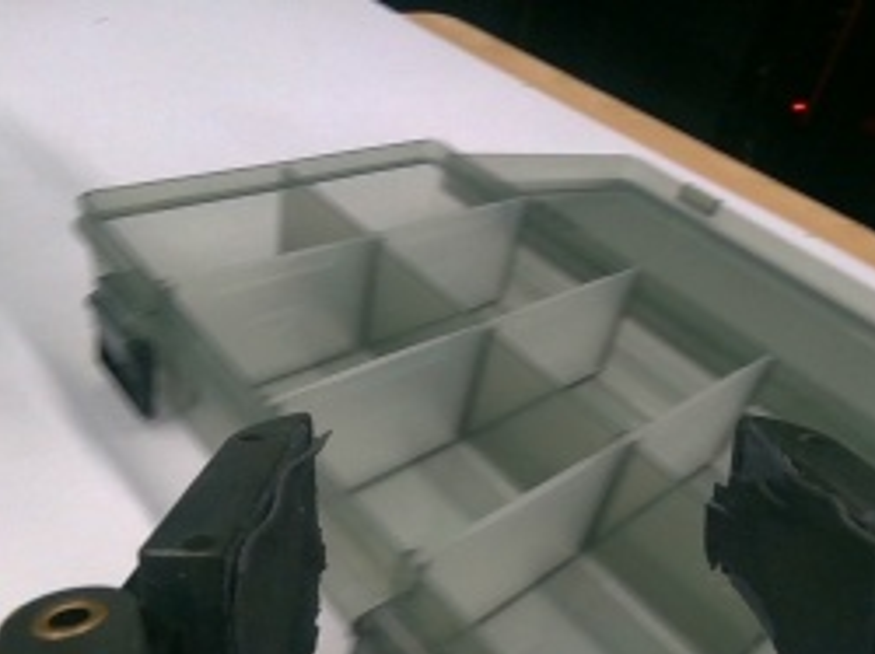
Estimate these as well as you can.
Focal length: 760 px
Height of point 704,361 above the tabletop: 0.029 m.
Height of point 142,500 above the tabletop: 0.000 m.
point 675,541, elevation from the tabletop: 0.023 m.
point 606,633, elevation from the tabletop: 0.000 m.
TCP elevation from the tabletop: 0.074 m.
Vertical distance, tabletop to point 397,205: 0.022 m.
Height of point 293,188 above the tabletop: 0.036 m.
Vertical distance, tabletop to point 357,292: 0.024 m.
